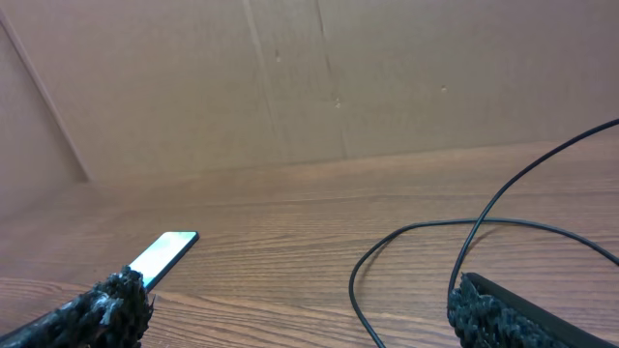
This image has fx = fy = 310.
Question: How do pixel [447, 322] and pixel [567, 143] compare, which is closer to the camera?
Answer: Pixel [447, 322].

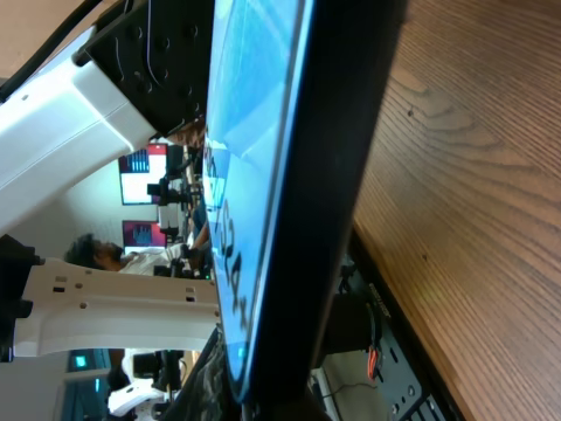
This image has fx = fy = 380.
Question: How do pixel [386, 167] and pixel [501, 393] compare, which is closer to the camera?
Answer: Pixel [501, 393].

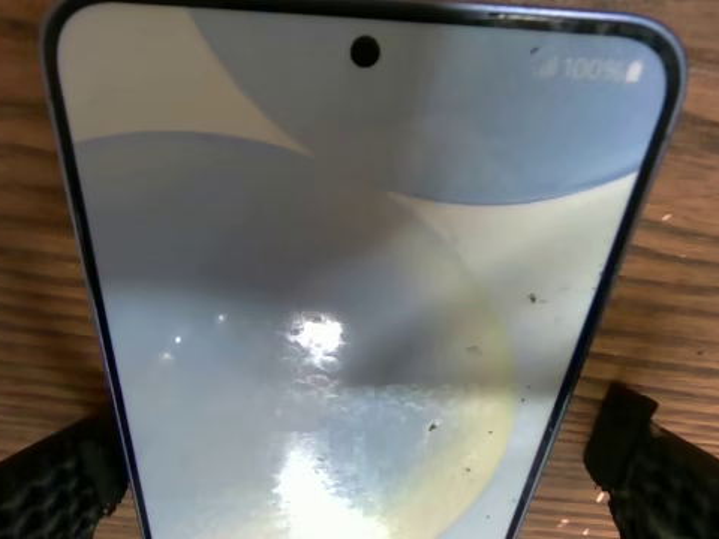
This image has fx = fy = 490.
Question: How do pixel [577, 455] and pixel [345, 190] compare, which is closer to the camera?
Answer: Pixel [345, 190].

